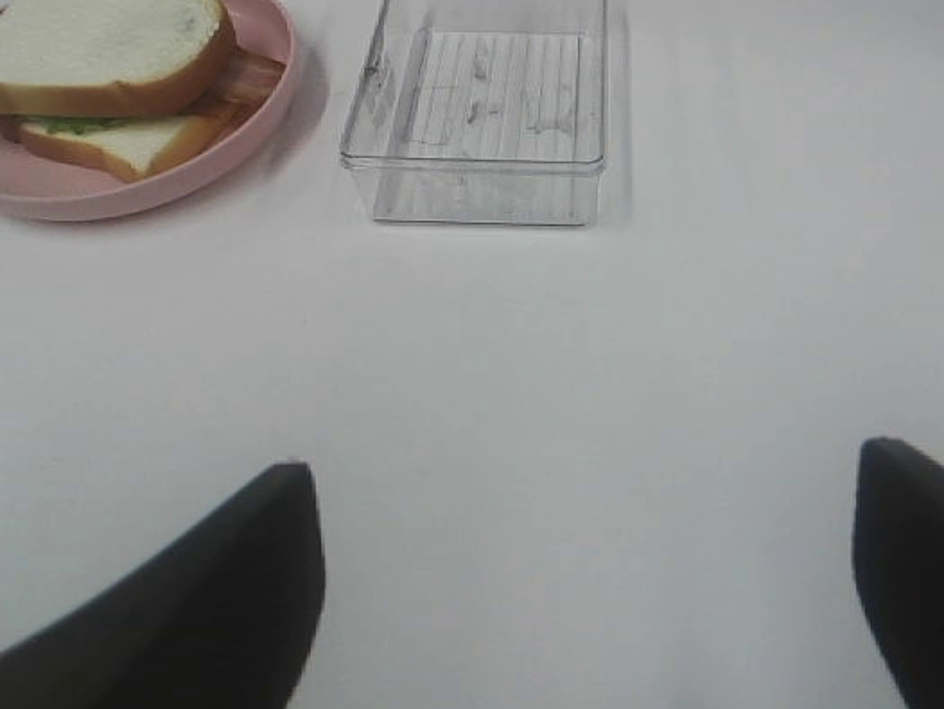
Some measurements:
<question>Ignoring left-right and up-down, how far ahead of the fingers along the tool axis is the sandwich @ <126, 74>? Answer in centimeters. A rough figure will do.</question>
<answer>39</answer>
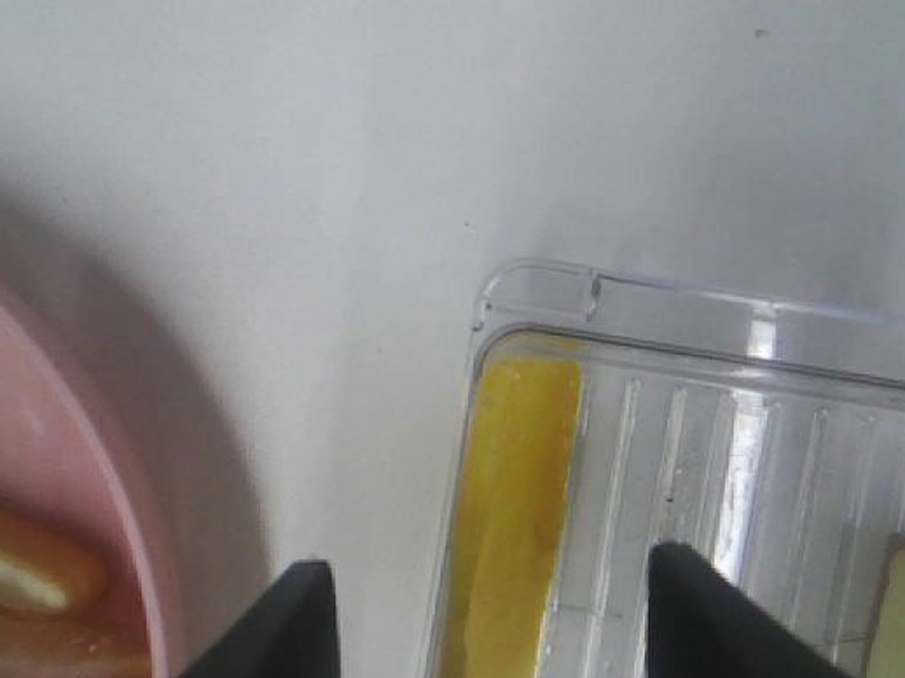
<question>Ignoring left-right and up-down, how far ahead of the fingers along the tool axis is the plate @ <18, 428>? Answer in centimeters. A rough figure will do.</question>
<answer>8</answer>
